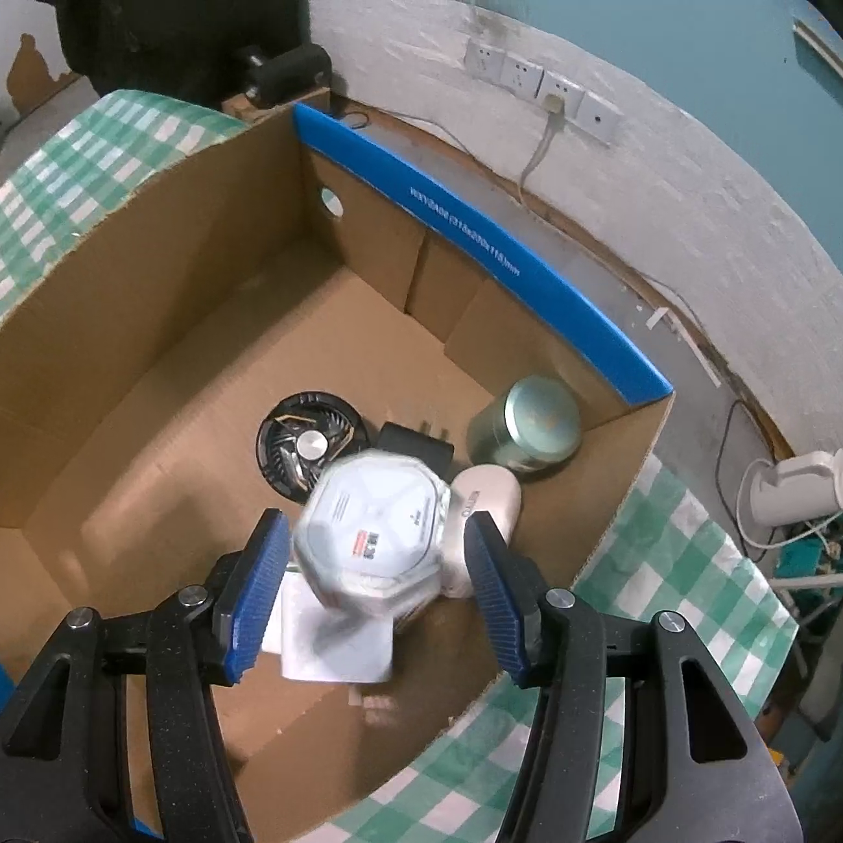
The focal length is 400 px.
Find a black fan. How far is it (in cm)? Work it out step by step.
Location: (312, 428)
Opposite edges: (264, 477), (347, 403)
Apparent size = √((347 - 264)² + (477 - 403)²) = 111 px
Actual size ≈ 5.7 cm
Depth = focal length · actual size / apparent size = 400 · 5.7 / 111 = 20.5 cm
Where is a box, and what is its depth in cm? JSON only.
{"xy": [106, 417], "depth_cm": 21.8}
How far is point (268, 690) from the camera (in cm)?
18.8
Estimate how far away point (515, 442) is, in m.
0.172
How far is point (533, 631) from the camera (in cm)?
6.8
